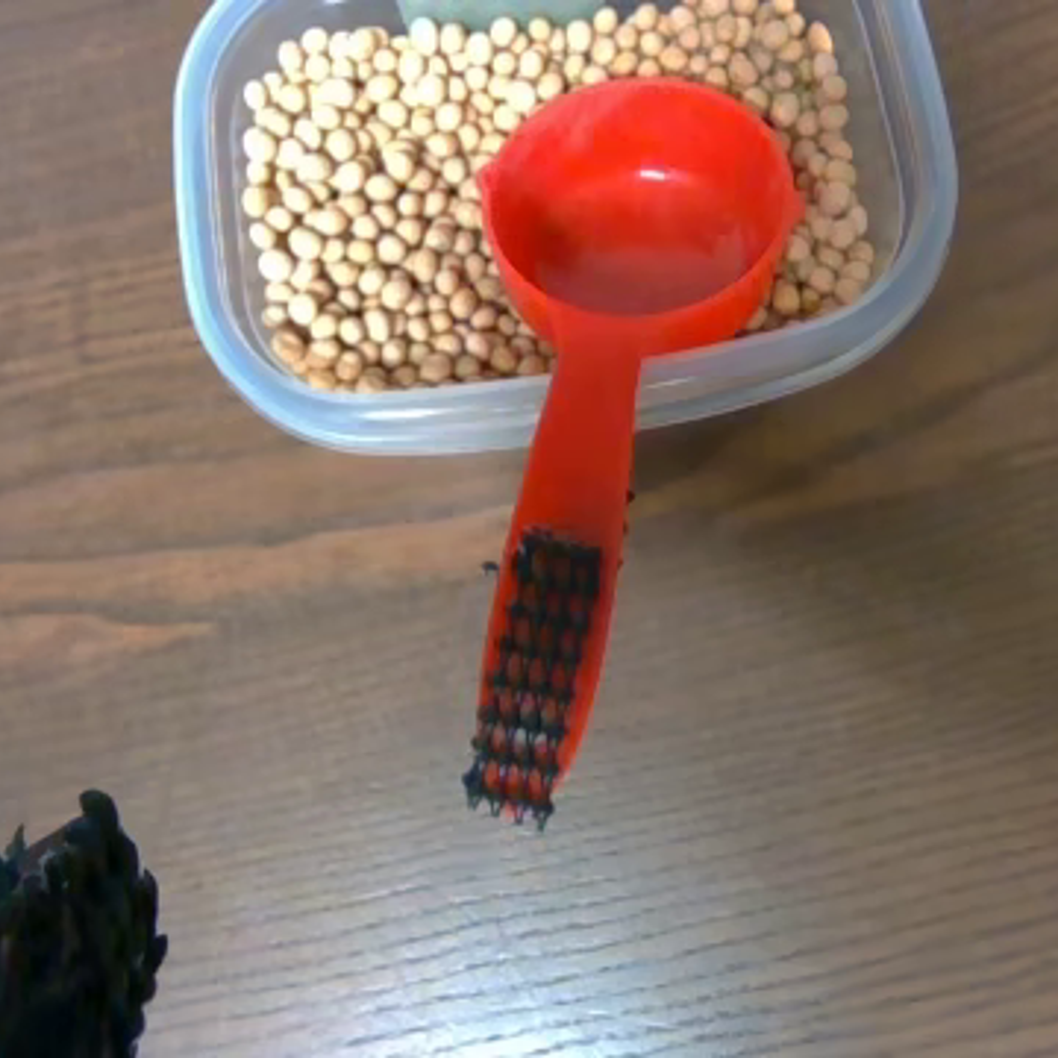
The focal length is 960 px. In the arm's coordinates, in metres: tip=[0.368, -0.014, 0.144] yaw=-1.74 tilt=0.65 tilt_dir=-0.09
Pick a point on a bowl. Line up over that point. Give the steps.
Bowl: at (742, 371)
Spot straight below the gripper: (621, 792)
Offset right in the image ≈ 0.025 m
Offset up in the image ≈ 0.084 m
Image right, in the arm's axes = (cos(yaw), sin(yaw)) = (cos(-1.74), sin(-1.74)) = (-0.168, -0.986)
Image up, in the arm's axes = (-sin(yaw), cos(yaw)) = (0.986, -0.168)
Move = offset right × image right + offset up × image up = 0.025 × (-0.168, -0.986) + 0.084 × (0.986, -0.168) = (0.079, -0.039) m
Target = tip + move = (0.368, -0.014) + (0.079, -0.039) = (0.447, -0.053) m
Length of the move = √(0.079² + (-0.039)²) = 0.088 m
Lined up before moving (within 0.02 m)? 0.088 ≥ 0.02, so no
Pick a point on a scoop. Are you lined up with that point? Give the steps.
Scoop: at (642, 204)
Spot straight below the gripper: (621, 792)
Offset right in the image ≈ 0.006 m
Offset up in the image ≈ 0.133 m
Image right, in the arm's axes = (cos(yaw), sin(yaw)) = (cos(-1.74), sin(-1.74)) = (-0.168, -0.986)
Image up, in the arm's axes = (-sin(yaw), cos(yaw)) = (0.986, -0.168)
Move = offset right × image right + offset up × image up = 0.006 × (-0.168, -0.986) + 0.133 × (0.986, -0.168) = (0.130, -0.028) m
Target = tip + move = (0.368, -0.014) + (0.130, -0.028) = (0.498, -0.042) m
Length of the move = √(0.130² + (-0.028)²) = 0.133 m
Lined up (within 0.02 m)? 0.133 ≥ 0.02, so no
